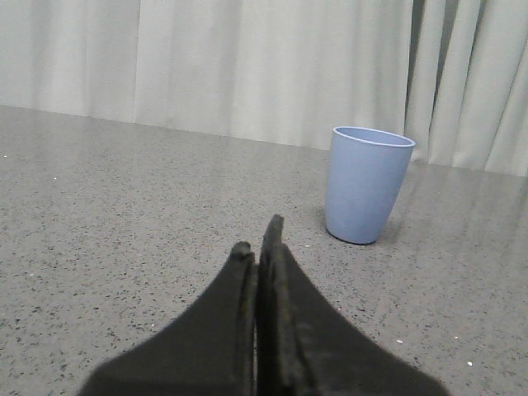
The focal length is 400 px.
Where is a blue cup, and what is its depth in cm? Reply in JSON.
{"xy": [369, 158], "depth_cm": 36.3}
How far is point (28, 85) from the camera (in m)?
0.748
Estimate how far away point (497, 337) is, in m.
0.288
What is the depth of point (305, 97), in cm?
77.1
